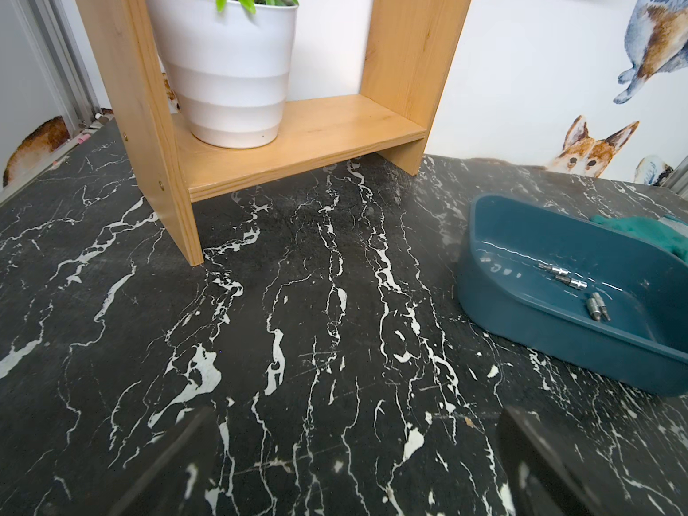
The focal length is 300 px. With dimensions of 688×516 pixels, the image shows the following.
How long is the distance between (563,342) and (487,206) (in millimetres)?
162

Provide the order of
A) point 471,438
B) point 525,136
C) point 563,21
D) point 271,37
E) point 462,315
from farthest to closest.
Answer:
point 525,136
point 563,21
point 462,315
point 271,37
point 471,438

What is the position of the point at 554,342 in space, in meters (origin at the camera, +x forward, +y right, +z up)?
(0.253, 0.186, -0.069)

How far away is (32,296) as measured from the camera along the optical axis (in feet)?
0.827

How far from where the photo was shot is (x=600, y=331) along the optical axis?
0.729ft

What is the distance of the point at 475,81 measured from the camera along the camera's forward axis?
510 mm

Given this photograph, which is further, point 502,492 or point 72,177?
point 72,177

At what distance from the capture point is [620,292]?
34.8 cm

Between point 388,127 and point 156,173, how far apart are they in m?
0.300

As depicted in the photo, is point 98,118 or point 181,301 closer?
point 181,301

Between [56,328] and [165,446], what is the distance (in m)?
0.236

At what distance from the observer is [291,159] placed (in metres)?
0.314

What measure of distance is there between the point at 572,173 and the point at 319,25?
1.844 ft

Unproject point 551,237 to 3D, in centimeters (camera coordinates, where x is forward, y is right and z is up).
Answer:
(34.9, 25.4, 2.4)

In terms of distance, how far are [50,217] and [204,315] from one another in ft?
0.669

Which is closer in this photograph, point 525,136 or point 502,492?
point 502,492

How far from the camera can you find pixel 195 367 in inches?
9.00

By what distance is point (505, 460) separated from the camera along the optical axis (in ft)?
0.293

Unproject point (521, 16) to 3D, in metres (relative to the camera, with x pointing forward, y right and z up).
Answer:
(0.453, 0.283, 0.360)

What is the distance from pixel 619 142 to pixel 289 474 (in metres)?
0.812

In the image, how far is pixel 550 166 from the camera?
616mm

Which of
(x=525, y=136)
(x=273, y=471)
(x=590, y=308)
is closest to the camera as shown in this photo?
(x=273, y=471)

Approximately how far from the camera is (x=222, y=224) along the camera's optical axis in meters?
0.342
